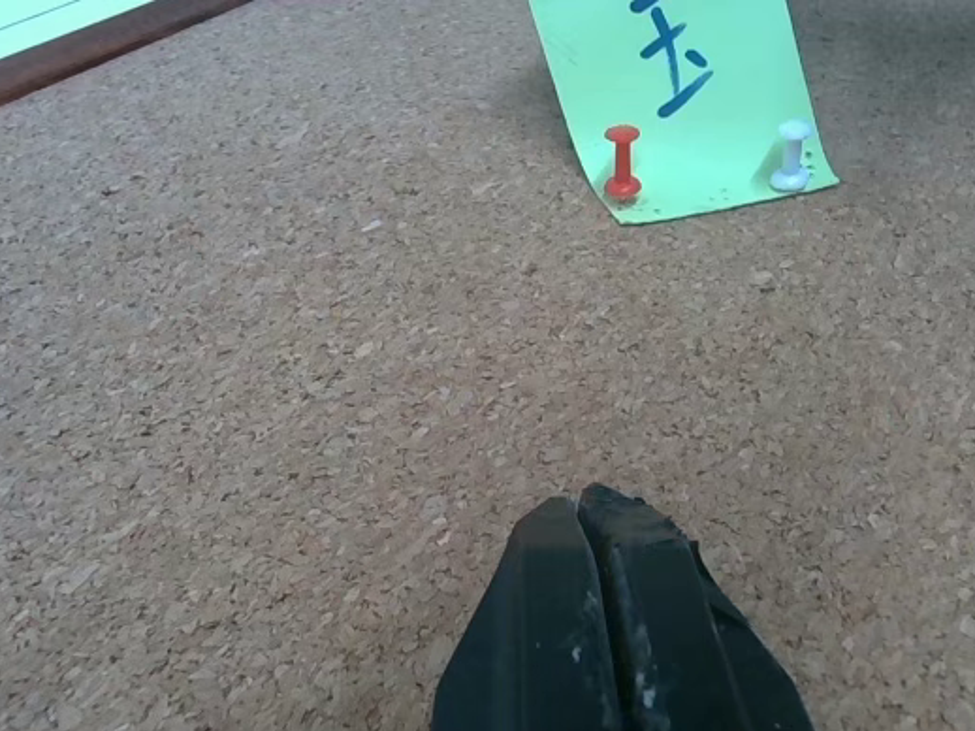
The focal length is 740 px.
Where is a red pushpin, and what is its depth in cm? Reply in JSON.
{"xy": [620, 161], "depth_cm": 14.9}
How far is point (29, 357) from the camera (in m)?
0.125
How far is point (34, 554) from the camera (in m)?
0.102
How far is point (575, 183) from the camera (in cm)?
15.8
